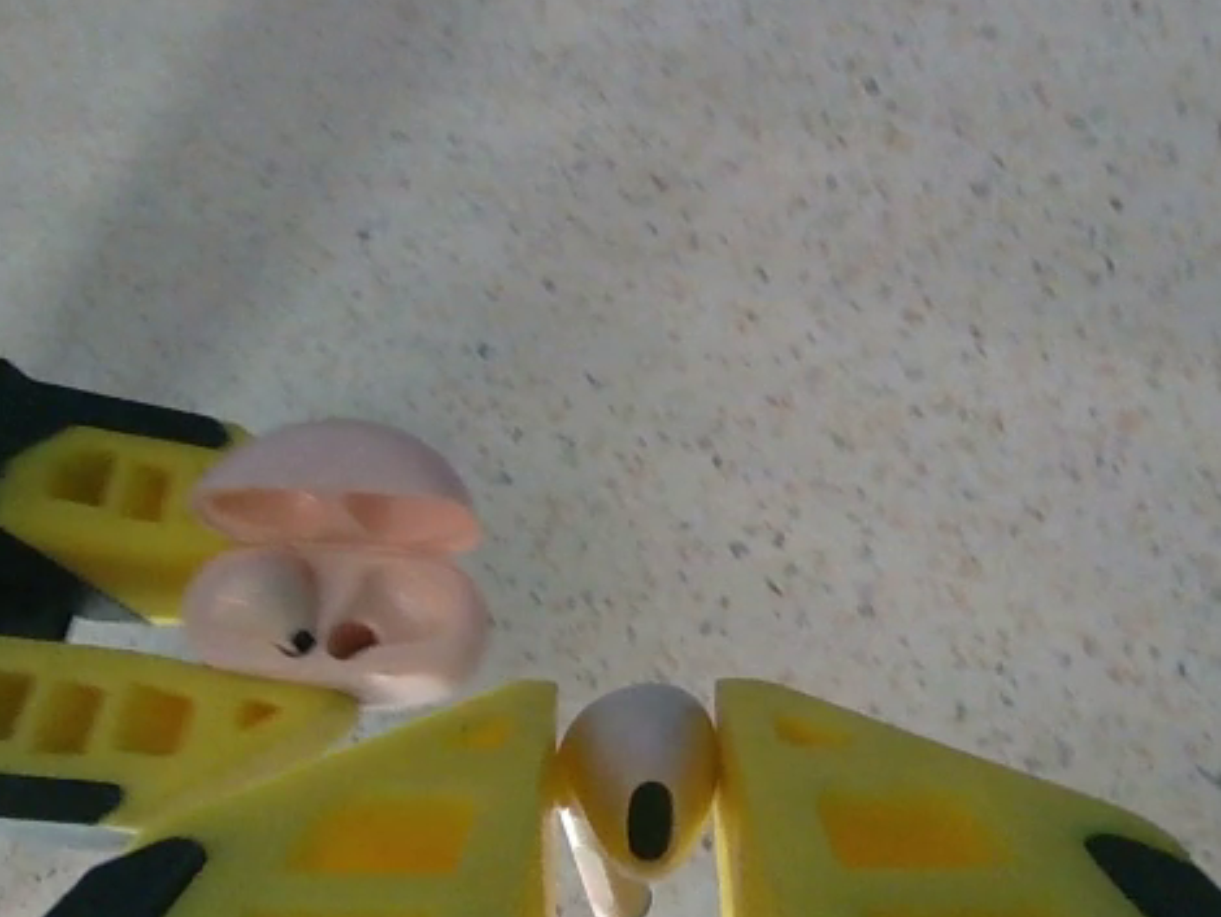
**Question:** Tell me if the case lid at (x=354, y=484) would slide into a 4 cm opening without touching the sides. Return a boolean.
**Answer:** true

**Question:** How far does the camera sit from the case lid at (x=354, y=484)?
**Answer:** approximately 15.9 cm

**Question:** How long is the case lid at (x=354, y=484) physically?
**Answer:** approximately 4.1 cm

